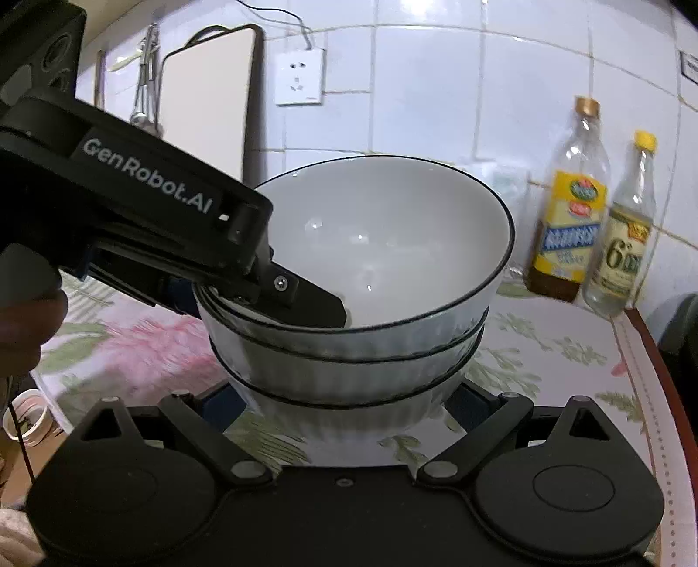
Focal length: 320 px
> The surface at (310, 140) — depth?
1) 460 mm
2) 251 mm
1
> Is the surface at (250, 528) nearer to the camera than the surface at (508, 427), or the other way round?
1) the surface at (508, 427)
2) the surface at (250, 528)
2
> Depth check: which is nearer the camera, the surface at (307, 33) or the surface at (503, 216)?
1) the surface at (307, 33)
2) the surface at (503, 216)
2
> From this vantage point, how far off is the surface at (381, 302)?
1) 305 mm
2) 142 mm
2
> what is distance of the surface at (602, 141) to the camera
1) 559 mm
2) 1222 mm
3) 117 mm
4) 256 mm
4
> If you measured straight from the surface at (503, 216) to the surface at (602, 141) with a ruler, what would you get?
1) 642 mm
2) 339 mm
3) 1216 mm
2
